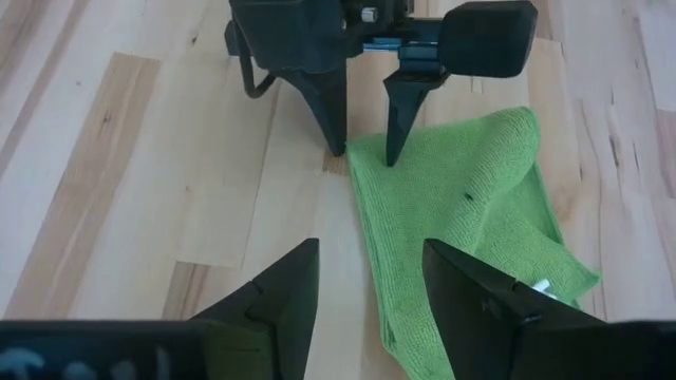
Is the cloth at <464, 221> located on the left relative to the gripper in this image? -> No
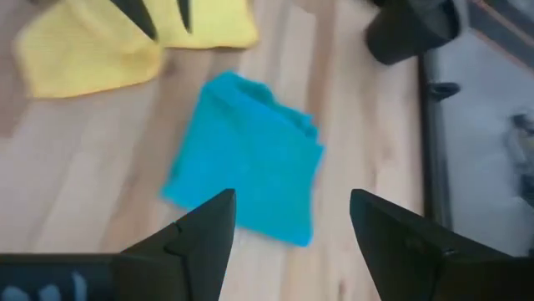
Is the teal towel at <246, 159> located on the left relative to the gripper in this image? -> Yes
